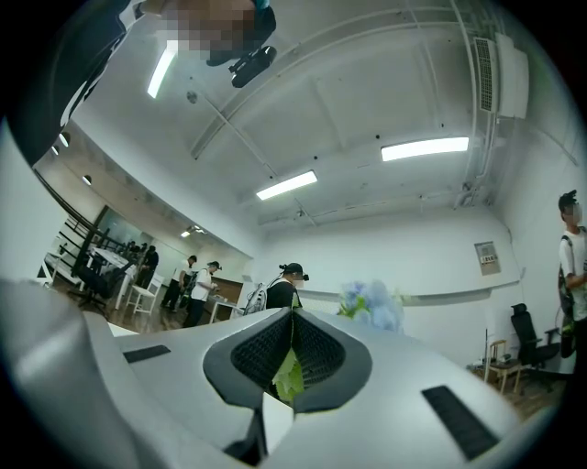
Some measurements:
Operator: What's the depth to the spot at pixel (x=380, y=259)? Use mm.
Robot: Approx. 2203 millimetres.
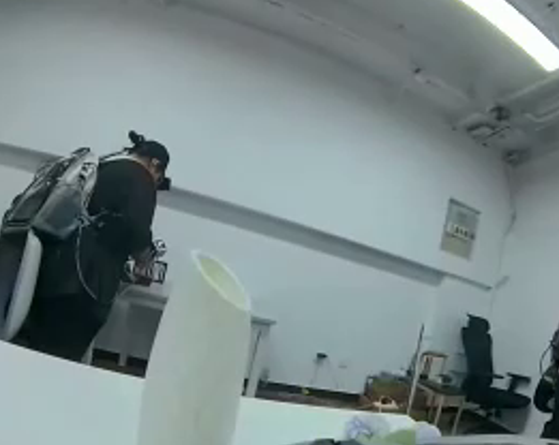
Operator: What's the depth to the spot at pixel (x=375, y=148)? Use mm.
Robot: Approx. 2905 millimetres.
